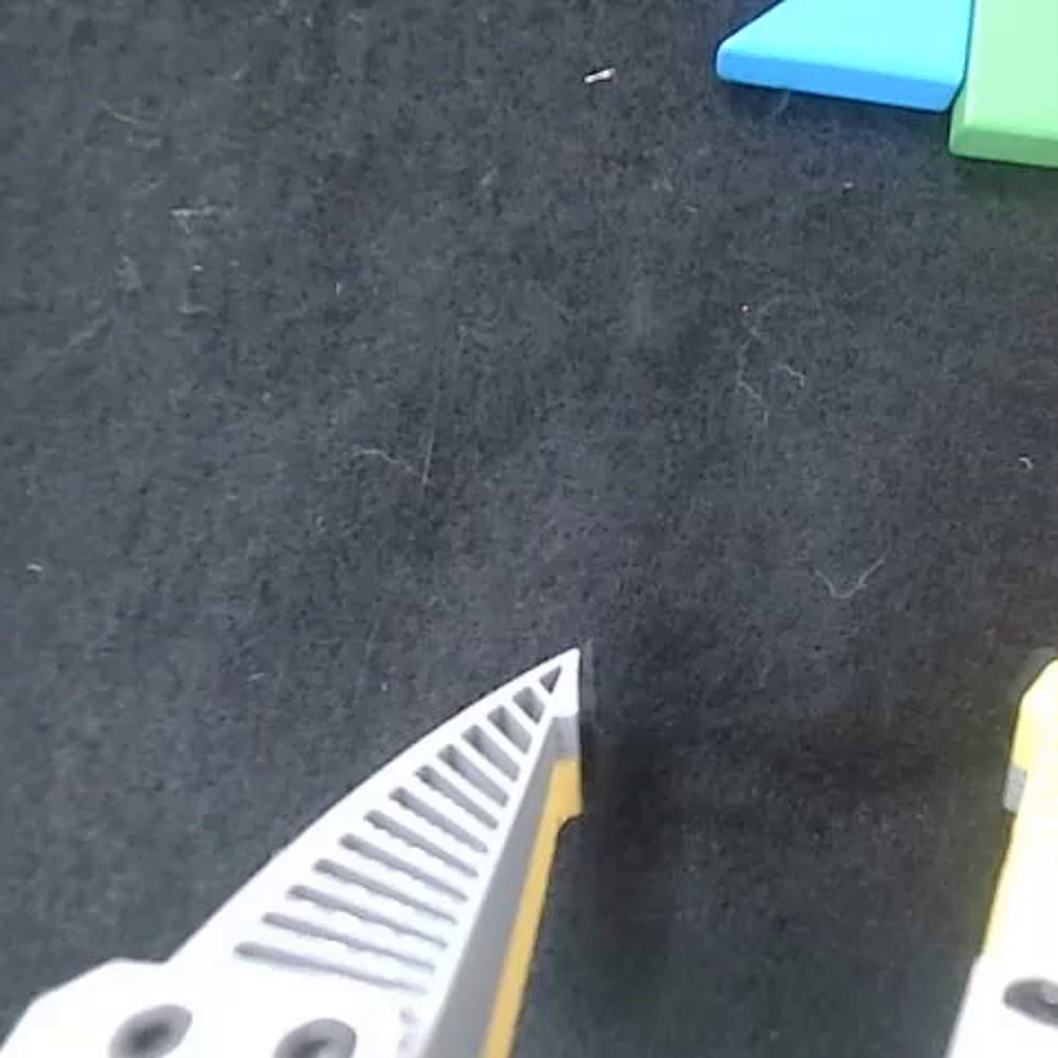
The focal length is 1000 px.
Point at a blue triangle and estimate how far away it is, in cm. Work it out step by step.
Location: (897, 54)
Endpoints: (718, 55), (966, 55)
Size in pixels = 966 - 718 = 248 px
Physical size ~ 3.4 cm
Distance from the camera = focal length * physical size / size in pixels = 1000 * 3.4 / 248 = 13.7 cm
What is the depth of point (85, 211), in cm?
14.4
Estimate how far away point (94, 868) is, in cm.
13.4
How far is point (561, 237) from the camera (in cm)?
14.4
